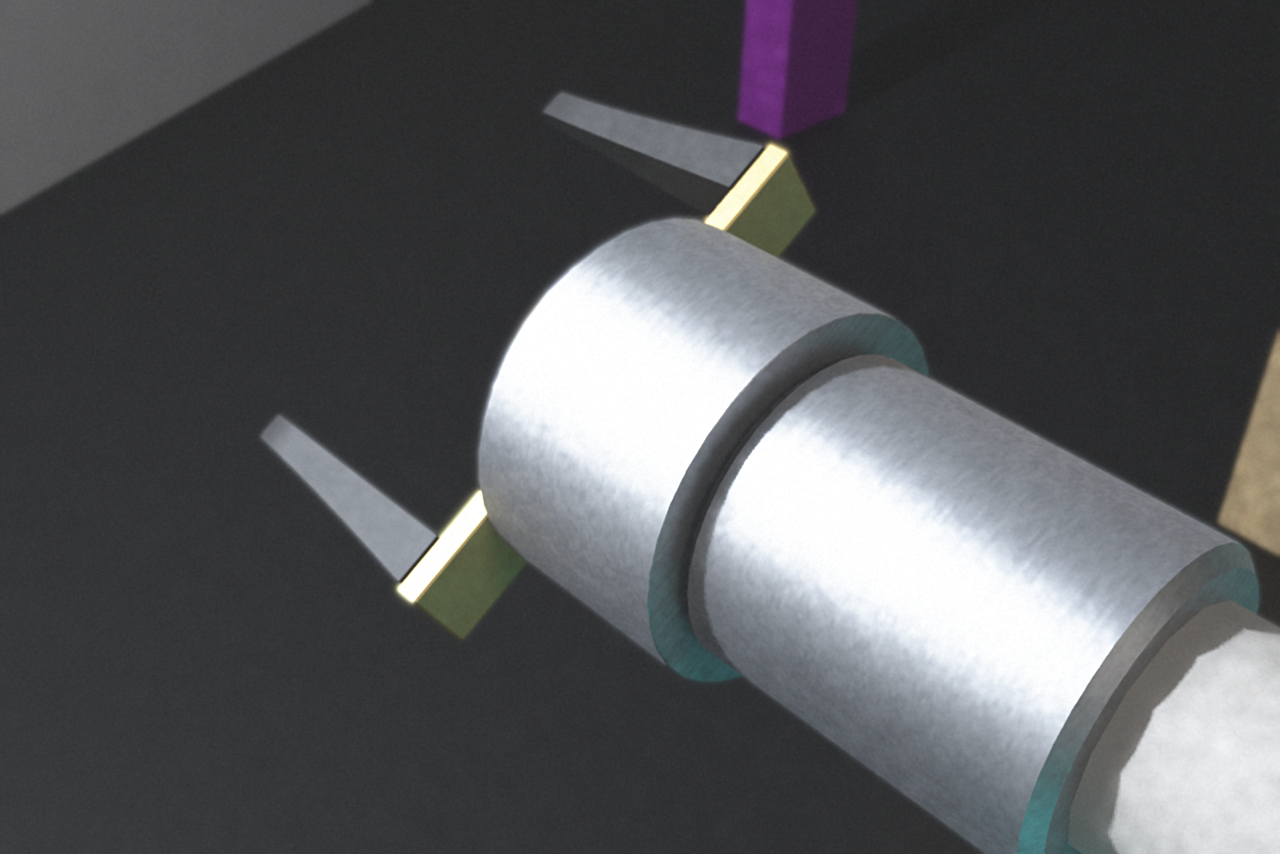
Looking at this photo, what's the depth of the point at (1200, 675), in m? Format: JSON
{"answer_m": 0.242}
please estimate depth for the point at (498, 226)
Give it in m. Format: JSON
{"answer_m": 2.148}
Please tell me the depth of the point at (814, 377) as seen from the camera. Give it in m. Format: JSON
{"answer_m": 0.287}
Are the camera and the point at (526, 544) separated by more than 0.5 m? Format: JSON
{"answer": false}
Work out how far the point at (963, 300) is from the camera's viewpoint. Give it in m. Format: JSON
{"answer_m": 2.029}
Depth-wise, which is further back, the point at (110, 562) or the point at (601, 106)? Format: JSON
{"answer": "point at (110, 562)"}
